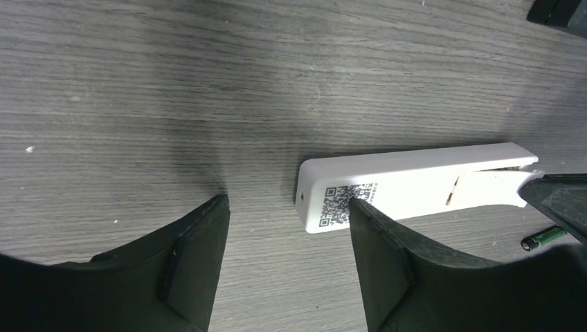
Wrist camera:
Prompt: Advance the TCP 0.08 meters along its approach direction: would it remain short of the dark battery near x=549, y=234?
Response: No.

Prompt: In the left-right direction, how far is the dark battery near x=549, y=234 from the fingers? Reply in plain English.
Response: The lateral move that lines the hand up with the dark battery near x=549, y=234 is 0.24 meters right.

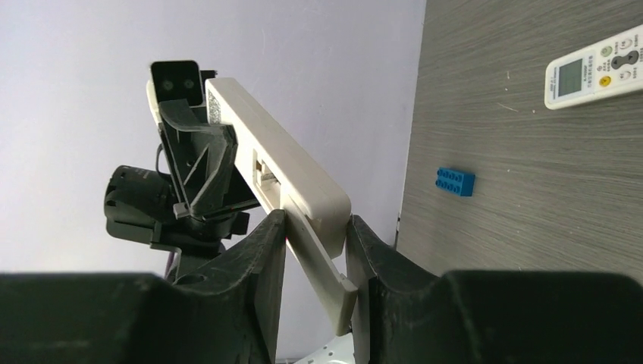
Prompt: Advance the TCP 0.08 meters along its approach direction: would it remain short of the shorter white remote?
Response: Yes.

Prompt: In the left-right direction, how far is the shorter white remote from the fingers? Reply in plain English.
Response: The lateral move that lines the hand up with the shorter white remote is 0.24 meters right.

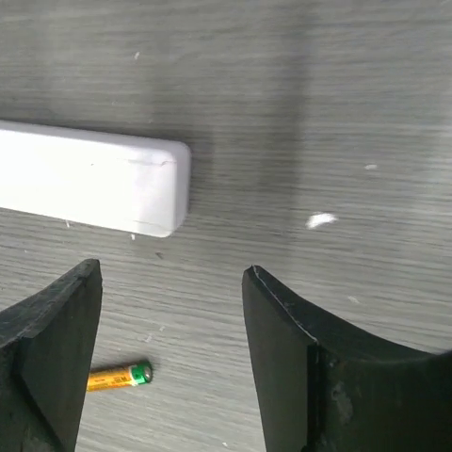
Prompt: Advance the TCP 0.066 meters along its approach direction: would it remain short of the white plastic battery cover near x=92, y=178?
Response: No.

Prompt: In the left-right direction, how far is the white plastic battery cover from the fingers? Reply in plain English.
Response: The lateral move that lines the hand up with the white plastic battery cover is 0.03 meters left.

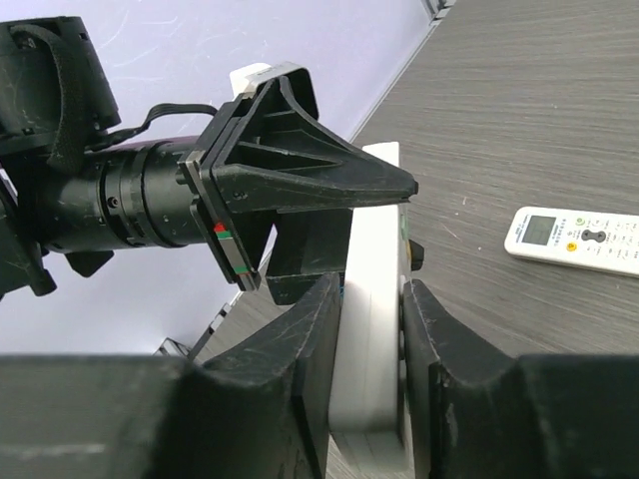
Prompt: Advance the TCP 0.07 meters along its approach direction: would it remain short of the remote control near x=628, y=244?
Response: Yes.

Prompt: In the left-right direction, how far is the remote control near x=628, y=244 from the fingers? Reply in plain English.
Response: The lateral move that lines the hand up with the remote control near x=628, y=244 is 0.19 meters right.

